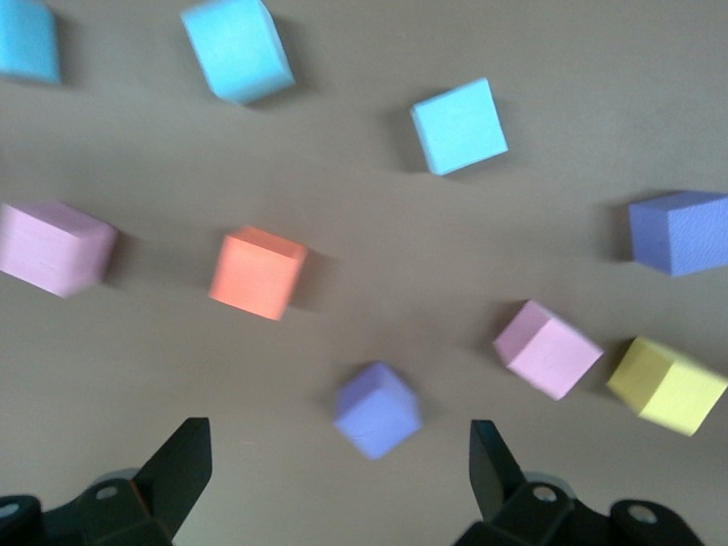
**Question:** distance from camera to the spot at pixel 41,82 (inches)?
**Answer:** Close to 16.3 in.

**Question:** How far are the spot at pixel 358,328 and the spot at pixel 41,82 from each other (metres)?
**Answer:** ~0.387 m

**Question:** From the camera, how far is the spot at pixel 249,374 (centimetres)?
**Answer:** That's 49.2 cm.

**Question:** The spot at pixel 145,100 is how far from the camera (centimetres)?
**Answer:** The spot at pixel 145,100 sits about 41.5 cm away.

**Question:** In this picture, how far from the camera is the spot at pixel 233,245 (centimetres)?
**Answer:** Estimated at 38.8 cm.

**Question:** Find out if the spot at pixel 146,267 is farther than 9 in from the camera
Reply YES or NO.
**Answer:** YES

